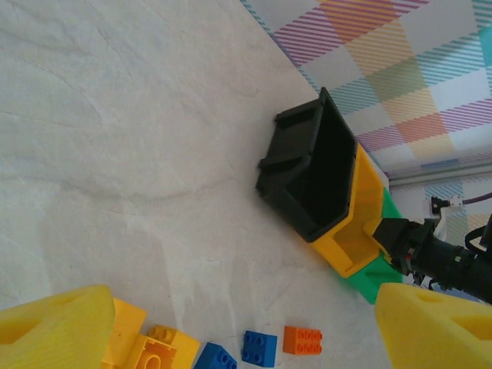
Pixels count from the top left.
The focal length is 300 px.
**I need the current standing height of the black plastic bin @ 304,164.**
Approximately 7.8 cm.

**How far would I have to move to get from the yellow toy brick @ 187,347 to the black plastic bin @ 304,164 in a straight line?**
Approximately 22.4 cm.

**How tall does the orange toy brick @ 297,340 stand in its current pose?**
Approximately 2.3 cm.

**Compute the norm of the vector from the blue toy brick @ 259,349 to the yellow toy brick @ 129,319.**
Approximately 16.7 cm.

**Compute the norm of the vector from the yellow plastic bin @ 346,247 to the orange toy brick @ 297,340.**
Approximately 18.4 cm.

